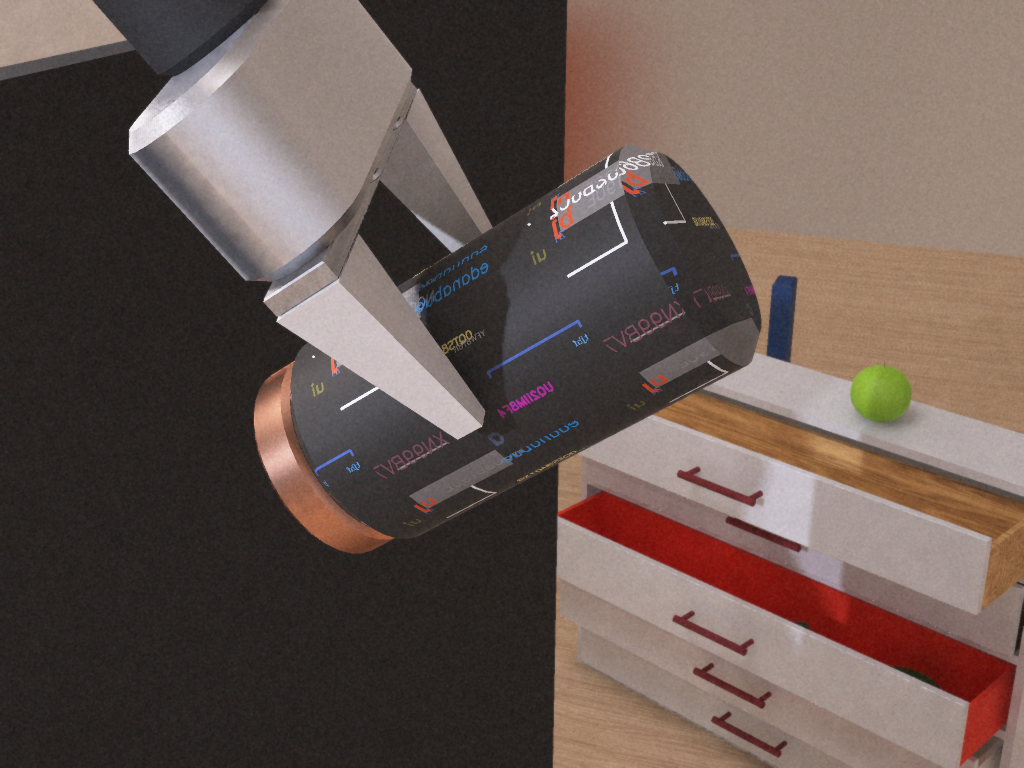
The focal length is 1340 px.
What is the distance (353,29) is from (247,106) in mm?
75

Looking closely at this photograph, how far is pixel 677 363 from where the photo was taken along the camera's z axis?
35.7cm

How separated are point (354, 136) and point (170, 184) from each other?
0.050 m

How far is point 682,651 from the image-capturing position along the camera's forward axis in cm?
209.5

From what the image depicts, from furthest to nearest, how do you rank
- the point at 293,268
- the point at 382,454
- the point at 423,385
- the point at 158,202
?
the point at 158,202 → the point at 382,454 → the point at 423,385 → the point at 293,268

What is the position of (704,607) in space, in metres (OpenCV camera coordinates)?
(0.281, 0.326, 1.953)

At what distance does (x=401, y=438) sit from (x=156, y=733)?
317 millimetres

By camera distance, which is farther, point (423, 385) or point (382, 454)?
point (382, 454)

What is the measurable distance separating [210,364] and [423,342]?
30.1cm

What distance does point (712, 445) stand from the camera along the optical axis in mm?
1847

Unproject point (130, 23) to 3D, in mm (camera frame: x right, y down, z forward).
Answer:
(-96, -90, 336)

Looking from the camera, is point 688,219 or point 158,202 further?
point 158,202

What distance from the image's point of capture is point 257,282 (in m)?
0.657

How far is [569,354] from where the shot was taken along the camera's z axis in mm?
358

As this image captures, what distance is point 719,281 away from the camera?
1.200 feet

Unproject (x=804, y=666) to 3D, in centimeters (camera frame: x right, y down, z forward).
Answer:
(40.3, 38.9, 184.7)

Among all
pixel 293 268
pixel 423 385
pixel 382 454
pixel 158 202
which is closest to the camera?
pixel 293 268

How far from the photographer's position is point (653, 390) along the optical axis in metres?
0.366

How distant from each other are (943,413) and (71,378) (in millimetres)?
1576

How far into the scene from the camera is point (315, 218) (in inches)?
12.65

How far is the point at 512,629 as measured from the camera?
3.691ft

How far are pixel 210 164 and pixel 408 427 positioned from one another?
0.101 m

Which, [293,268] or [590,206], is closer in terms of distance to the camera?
[293,268]
